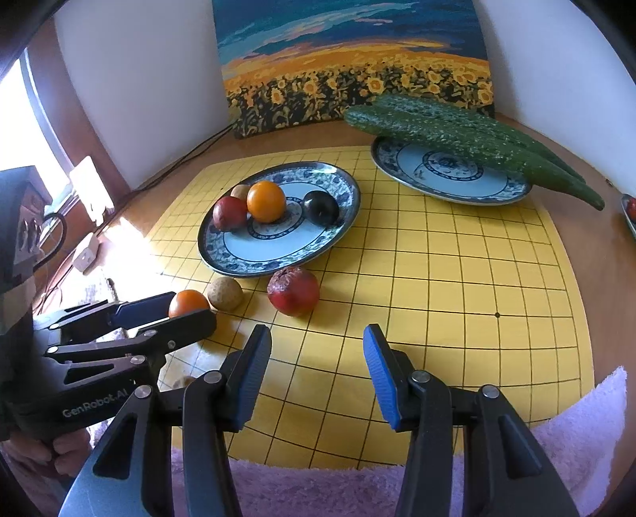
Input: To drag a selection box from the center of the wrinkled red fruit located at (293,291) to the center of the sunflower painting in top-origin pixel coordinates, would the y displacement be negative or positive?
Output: negative
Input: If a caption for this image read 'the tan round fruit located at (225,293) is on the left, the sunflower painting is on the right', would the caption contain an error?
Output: no
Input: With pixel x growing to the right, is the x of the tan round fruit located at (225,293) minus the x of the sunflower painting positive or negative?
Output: negative
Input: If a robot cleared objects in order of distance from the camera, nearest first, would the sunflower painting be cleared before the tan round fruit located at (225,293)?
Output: no
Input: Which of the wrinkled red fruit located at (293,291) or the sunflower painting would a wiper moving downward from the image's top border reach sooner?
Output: the sunflower painting
